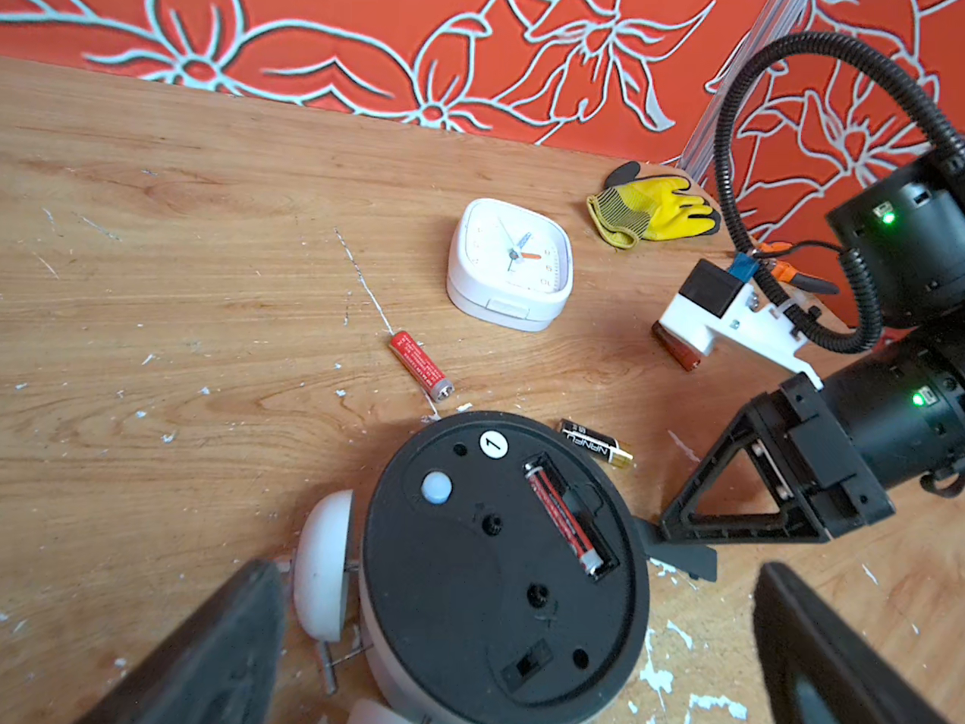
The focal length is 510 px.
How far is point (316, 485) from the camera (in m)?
0.244
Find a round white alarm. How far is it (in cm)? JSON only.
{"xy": [509, 274], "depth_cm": 37.6}
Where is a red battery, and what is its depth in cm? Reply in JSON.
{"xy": [418, 363], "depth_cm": 30.7}
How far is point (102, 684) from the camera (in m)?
0.169
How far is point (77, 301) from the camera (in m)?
0.264
